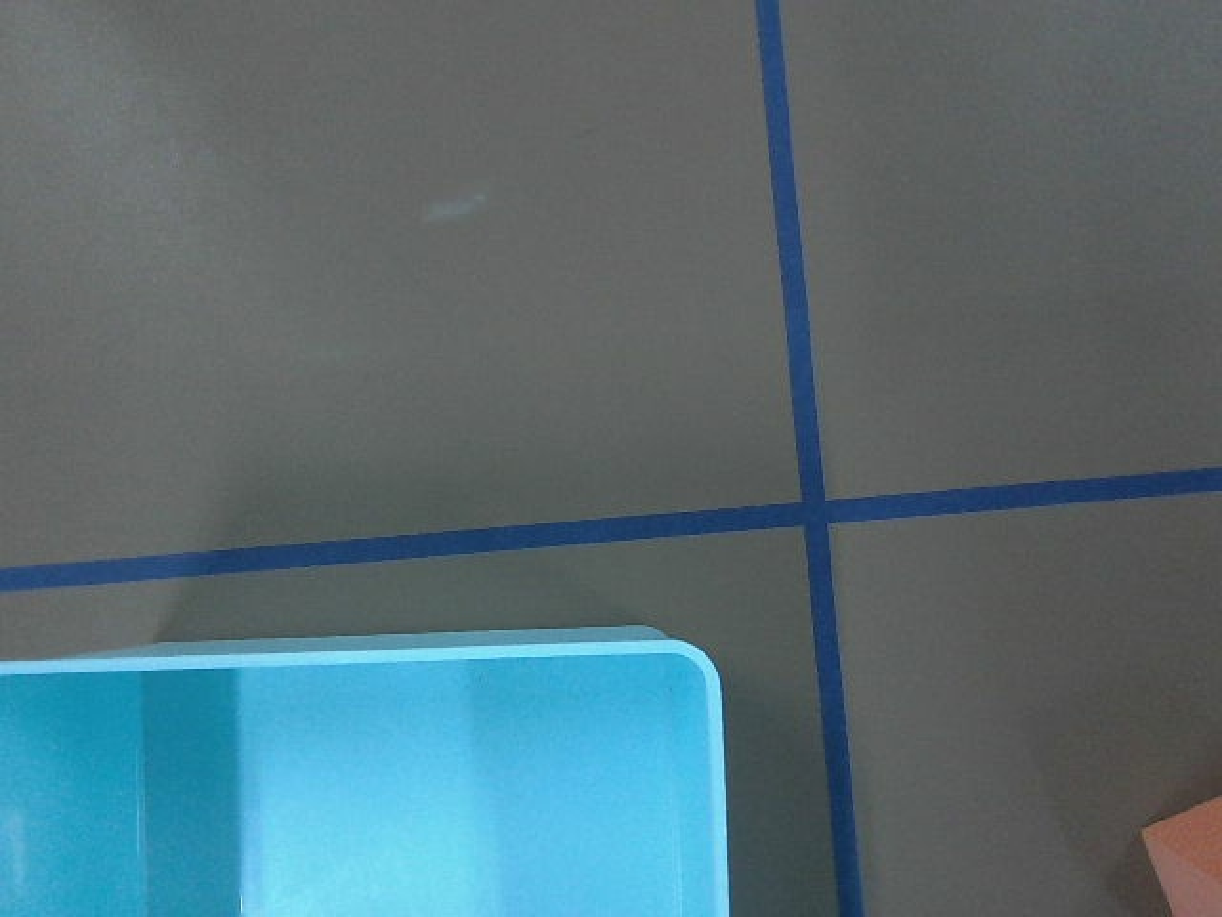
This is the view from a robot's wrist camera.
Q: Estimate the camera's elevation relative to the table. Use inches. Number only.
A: 15.0
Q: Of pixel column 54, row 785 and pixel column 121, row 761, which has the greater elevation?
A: pixel column 54, row 785
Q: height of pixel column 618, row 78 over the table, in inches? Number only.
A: 0.0
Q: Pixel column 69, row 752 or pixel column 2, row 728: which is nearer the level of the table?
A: pixel column 69, row 752
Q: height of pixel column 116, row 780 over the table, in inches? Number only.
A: 0.7
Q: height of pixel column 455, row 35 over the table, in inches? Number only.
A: 0.0
